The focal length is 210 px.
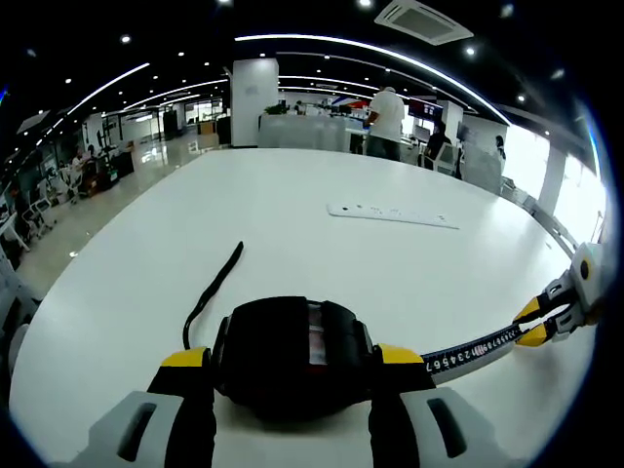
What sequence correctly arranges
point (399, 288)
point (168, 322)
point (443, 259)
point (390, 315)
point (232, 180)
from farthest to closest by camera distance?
1. point (232, 180)
2. point (443, 259)
3. point (399, 288)
4. point (390, 315)
5. point (168, 322)

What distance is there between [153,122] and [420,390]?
264.64 inches

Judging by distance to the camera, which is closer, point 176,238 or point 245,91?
point 176,238

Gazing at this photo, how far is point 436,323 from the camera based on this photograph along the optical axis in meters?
0.172

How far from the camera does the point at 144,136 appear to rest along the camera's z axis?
3778 mm

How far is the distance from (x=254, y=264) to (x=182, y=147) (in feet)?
17.469

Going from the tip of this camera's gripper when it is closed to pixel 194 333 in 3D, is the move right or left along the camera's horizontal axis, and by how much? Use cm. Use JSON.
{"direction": "left", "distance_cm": 9.7}

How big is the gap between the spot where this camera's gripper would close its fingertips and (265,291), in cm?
9.6

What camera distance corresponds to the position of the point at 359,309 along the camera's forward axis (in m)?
0.189

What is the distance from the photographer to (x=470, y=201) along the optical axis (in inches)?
21.24

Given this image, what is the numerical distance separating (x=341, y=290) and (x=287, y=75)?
681.8 cm

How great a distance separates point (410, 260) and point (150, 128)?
21.451 ft

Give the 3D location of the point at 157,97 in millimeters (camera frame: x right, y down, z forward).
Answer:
(-4224, -4413, 3758)

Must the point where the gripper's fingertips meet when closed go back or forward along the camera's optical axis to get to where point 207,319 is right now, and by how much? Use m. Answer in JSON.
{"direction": "forward", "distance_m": 0.052}

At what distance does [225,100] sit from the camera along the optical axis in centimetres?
450.7

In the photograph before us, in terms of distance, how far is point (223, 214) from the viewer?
12.61 inches

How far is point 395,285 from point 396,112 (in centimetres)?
289.4

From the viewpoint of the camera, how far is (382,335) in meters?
0.165

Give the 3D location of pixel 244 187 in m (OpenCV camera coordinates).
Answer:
(-0.120, -0.125, 0.420)

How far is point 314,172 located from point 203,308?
0.461 meters

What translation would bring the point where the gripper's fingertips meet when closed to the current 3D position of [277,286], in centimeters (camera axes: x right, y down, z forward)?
(-2.7, -1.8, 9.3)

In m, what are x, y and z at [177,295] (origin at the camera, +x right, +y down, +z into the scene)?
(-0.128, 0.052, 0.184)

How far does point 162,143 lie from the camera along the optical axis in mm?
4092

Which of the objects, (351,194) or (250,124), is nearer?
(351,194)

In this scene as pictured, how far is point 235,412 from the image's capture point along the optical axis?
105 mm

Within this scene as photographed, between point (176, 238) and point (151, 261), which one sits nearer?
point (151, 261)

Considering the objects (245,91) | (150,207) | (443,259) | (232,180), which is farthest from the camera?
(245,91)
